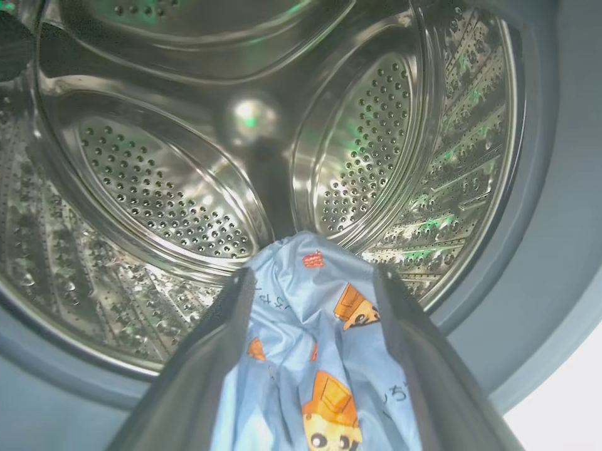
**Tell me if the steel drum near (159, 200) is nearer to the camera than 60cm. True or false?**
True

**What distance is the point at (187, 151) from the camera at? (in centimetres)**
Approx. 42.1cm

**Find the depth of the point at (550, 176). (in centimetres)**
Approx. 14.2cm

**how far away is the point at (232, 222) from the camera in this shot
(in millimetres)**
Approx. 476mm

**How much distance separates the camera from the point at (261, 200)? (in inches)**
Approx. 18.1in

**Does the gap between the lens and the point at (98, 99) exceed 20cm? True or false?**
True

